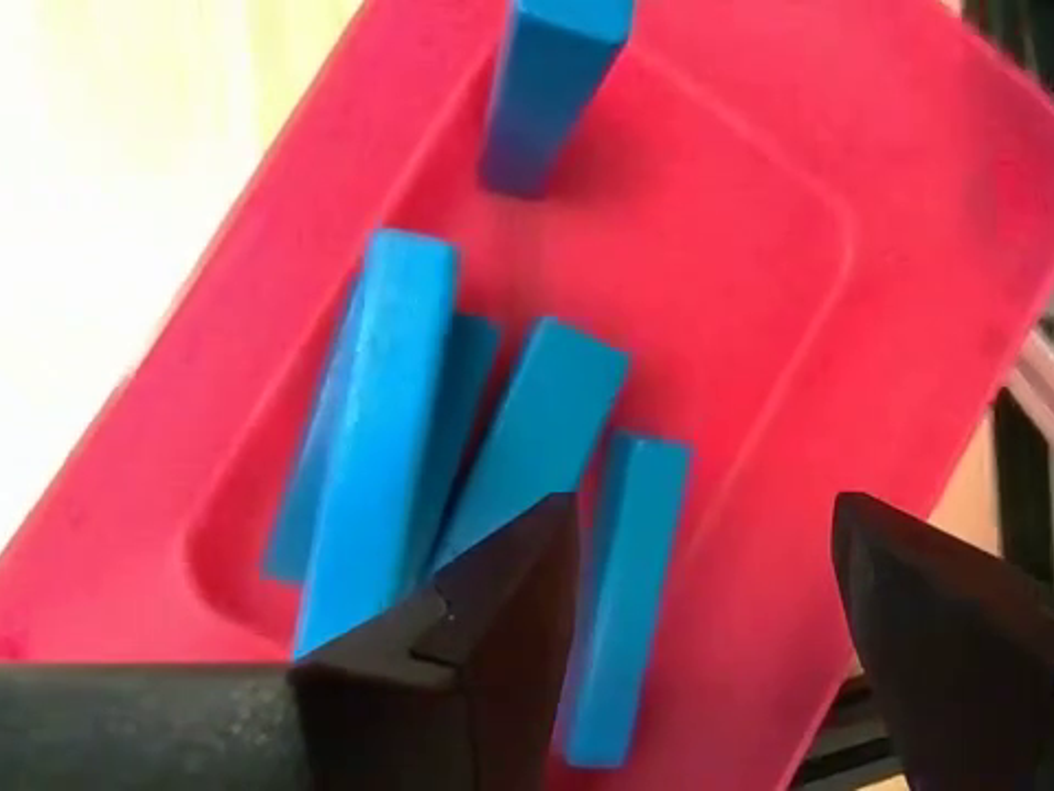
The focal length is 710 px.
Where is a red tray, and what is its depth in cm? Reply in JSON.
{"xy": [800, 231], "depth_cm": 19.4}
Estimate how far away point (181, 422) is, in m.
0.136
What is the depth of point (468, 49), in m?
0.162
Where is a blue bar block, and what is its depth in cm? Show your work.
Location: (572, 370)
Edge pixels: (483, 440), (579, 483)
Span in pixels = √((579 - 483)² + (483 - 440)²) = 105 px
Real span ≈ 2.1 cm
Depth = focal length × real span / span in pixels = 710 × 2.1 / 105 = 14.2 cm
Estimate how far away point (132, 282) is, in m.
0.149
